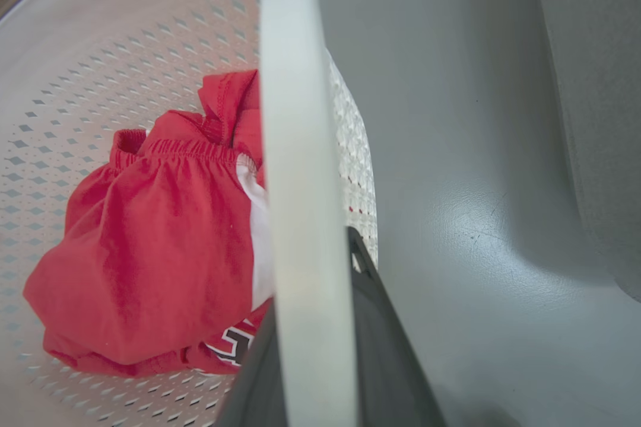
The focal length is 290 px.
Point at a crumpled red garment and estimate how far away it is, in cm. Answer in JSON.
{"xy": [158, 255], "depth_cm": 13.6}
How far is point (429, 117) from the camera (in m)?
0.181
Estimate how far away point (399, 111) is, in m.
0.191
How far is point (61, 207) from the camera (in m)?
0.208
